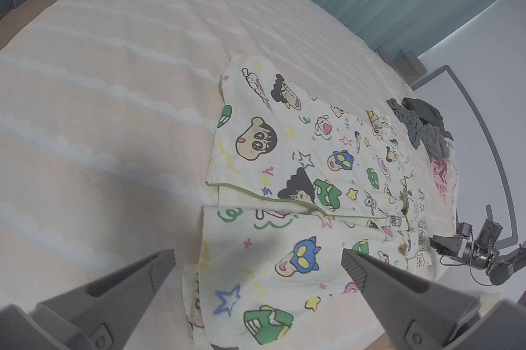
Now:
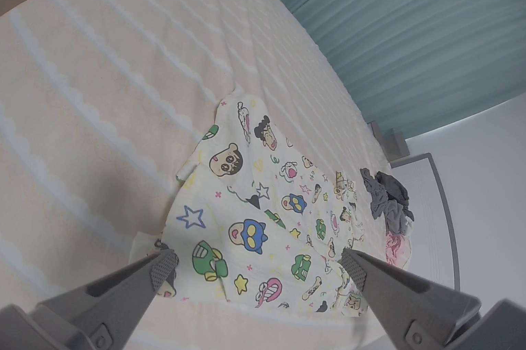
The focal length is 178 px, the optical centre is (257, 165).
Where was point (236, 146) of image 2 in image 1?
[261, 119]
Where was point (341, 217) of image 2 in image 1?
[388, 159]
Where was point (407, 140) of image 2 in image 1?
[420, 58]
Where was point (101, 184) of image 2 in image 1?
[126, 227]
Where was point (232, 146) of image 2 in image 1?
[256, 121]
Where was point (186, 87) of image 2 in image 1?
[176, 77]
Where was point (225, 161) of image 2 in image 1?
[255, 139]
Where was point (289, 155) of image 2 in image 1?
[317, 110]
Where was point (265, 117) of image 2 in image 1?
[278, 75]
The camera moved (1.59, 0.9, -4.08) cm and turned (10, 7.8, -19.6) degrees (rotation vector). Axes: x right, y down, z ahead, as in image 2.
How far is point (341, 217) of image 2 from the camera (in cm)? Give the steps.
In image 1: (388, 159)
Lens distortion: too large to triangulate
Depth ≈ 46.1 cm
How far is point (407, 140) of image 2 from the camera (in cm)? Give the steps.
In image 1: (420, 58)
Lens distortion: too large to triangulate
Depth ≈ 160.0 cm
